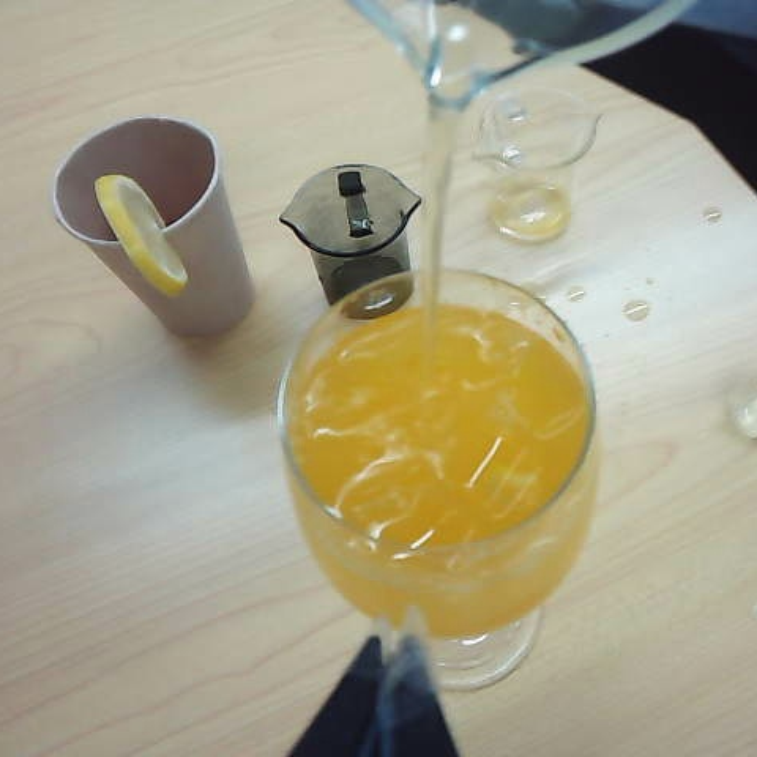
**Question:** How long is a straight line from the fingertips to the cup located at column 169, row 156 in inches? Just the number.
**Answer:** 12.7

